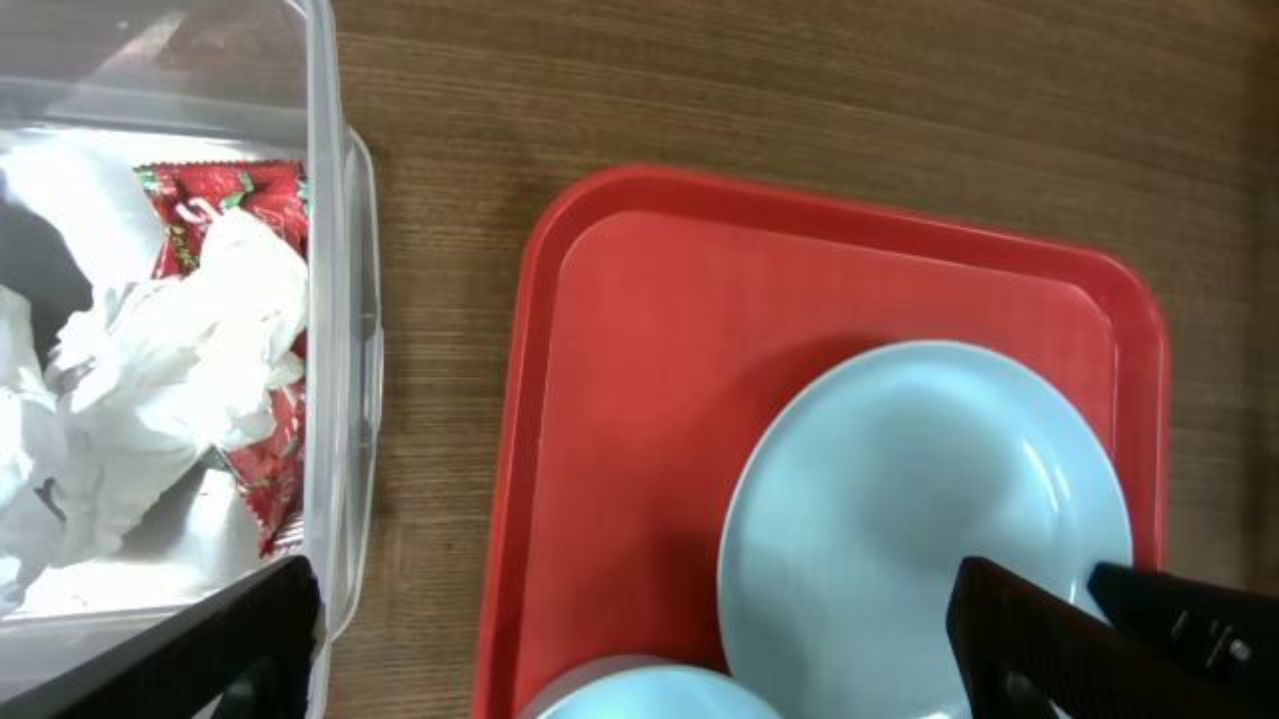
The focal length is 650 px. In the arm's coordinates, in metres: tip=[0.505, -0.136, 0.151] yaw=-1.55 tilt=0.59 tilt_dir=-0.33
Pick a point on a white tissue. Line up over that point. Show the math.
White tissue: at (170, 358)
Where the gripper would land: (546, 486)
Error right in the image ≈ -0.115 m
Error up in the image ≈ 0.041 m
Image right, in the arm's axes = (cos(yaw), sin(yaw)) = (cos(-1.55), sin(-1.55)) = (0.021, -1.000)
Image up, in the arm's axes = (-sin(yaw), cos(yaw)) = (1.000, 0.021)
Move = error right × image right + error up × image up = -0.115 × (0.021, -1.000) + 0.041 × (1.000, 0.021) = (0.039, 0.116) m
Target = tip + move = (0.505, -0.136) + (0.039, 0.116) = (0.544, -0.020) m
Length of the move = √(0.039² + 0.116²) = 0.122 m
Lined up to begin with (within 0.02 m)? 0.122 ≥ 0.02, so no
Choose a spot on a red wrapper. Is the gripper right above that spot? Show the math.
Red wrapper: at (260, 188)
Where the gripper would land: (546, 486)
Error right in the image ≈ -0.095 m
Error up in the image ≈ 0.097 m
Image right, in the arm's axes = (cos(yaw), sin(yaw)) = (cos(-1.55), sin(-1.55)) = (0.021, -1.000)
Image up, in the arm's axes = (-sin(yaw), cos(yaw)) = (1.000, 0.021)
Move = error right × image right + error up × image up = -0.095 × (0.021, -1.000) + 0.097 × (1.000, 0.021) = (0.095, 0.097) m
Target = tip + move = (0.505, -0.136) + (0.095, 0.097) = (0.600, -0.039) m
Length of the move = √(0.095² + 0.097²) = 0.136 m
Lined up (within 0.02 m)? 0.136 ≥ 0.02, so no
